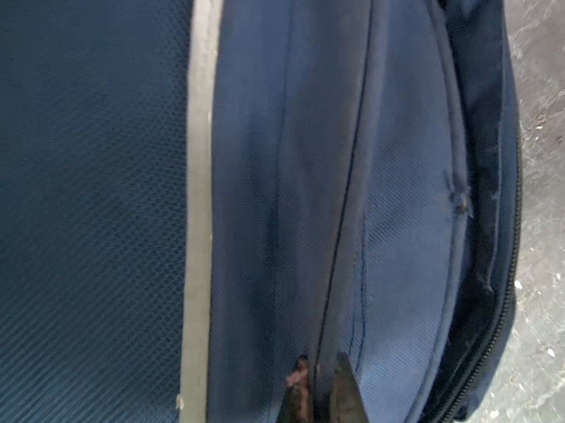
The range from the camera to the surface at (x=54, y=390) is 9.4 centimetres.
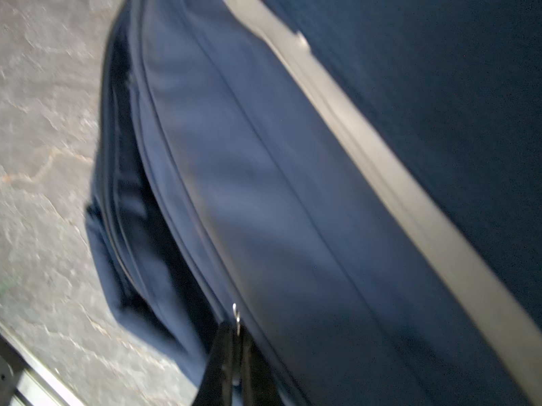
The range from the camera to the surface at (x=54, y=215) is 18.2 centimetres.
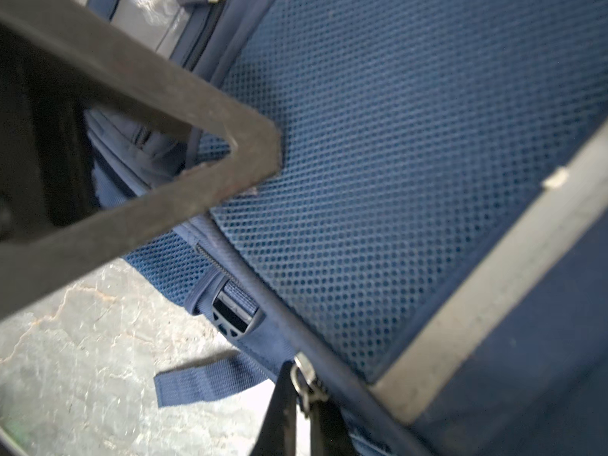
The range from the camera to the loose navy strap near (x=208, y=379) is 19.8 centimetres.
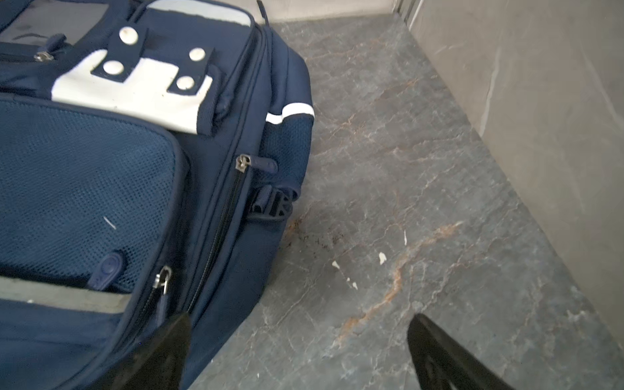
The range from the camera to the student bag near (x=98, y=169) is 14.0 centimetres.
